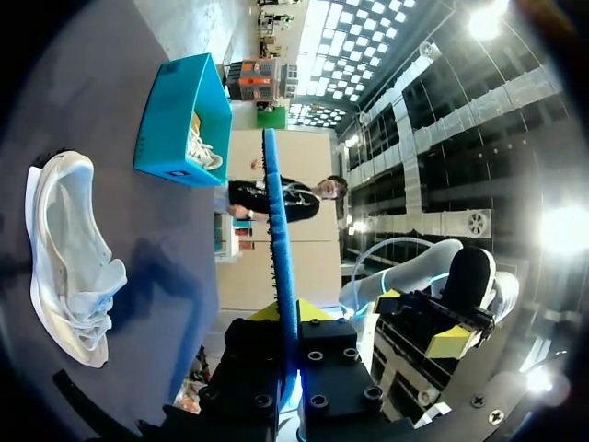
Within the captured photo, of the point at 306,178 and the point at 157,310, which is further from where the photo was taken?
the point at 306,178

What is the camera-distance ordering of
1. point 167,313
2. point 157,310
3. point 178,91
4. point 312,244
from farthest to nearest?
point 312,244 → point 167,313 → point 157,310 → point 178,91

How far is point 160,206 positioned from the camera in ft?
1.450

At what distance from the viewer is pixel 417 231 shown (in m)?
4.613

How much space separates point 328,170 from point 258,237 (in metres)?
1.287

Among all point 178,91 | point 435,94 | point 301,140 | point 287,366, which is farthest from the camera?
point 435,94

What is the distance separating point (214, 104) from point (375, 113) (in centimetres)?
739.8

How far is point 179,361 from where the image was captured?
16.97 inches

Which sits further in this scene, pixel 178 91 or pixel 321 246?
pixel 321 246

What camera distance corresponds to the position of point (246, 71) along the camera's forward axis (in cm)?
287.7

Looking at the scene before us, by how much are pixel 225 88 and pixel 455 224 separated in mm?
5964

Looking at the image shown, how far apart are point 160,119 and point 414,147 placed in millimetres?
5910

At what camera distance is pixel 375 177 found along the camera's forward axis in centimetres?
638.4

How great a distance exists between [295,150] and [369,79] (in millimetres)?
5997

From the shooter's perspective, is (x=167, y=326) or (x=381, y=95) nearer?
(x=167, y=326)

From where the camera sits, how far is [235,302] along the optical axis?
2049 millimetres

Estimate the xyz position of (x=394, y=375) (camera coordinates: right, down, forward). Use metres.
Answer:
(3.392, 4.990, 4.377)

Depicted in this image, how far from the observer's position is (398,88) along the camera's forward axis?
451.5 centimetres

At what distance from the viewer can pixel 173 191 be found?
51.2cm

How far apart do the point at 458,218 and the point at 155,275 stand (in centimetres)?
513.2

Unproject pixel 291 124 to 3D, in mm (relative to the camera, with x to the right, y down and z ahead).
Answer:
(-61, -4378, 7658)

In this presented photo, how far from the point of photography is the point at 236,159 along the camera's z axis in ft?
7.795

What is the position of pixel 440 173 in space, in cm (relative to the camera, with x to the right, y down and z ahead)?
(385.9, -136.1, 387.7)
